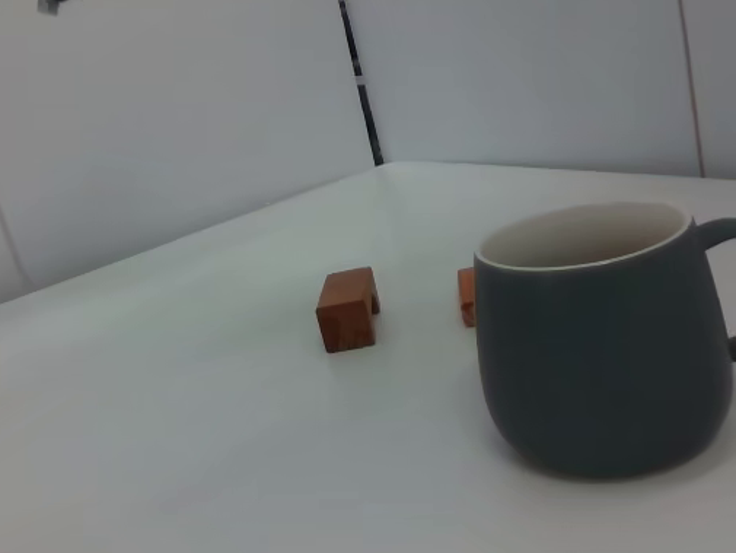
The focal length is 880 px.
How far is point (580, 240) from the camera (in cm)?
37.0
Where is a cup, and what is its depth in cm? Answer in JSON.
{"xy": [605, 346], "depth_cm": 31.2}
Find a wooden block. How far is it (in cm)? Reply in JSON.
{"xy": [349, 302], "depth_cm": 50.0}
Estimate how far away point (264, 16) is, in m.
0.911
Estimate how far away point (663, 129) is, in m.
0.680
